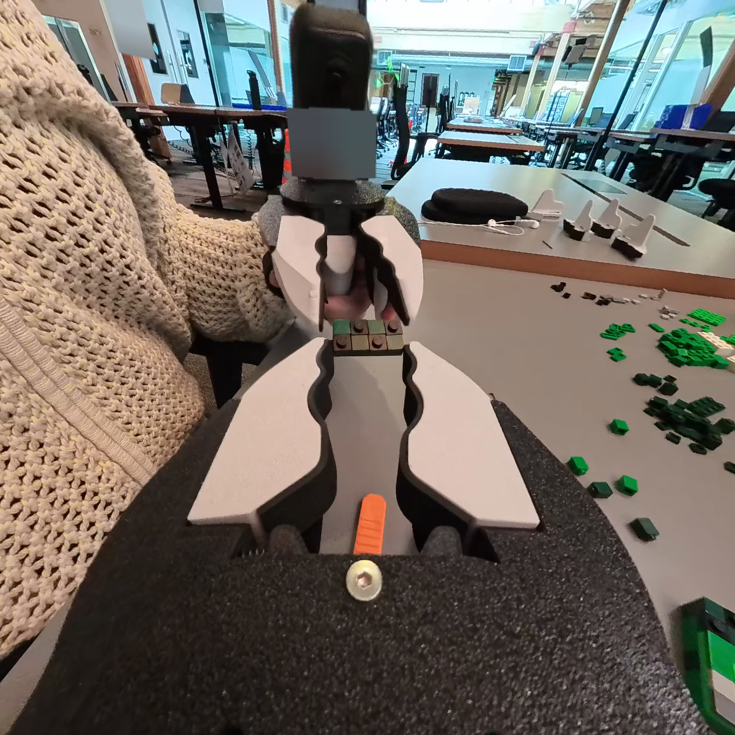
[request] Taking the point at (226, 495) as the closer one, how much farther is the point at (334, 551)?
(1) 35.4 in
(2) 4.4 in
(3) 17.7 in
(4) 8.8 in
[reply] 2
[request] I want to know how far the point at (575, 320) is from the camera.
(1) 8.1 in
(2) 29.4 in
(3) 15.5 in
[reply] 3
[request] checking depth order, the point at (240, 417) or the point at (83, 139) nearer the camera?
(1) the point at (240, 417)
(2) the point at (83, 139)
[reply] 1
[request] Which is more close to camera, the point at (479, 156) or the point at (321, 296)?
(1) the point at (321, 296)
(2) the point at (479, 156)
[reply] 1
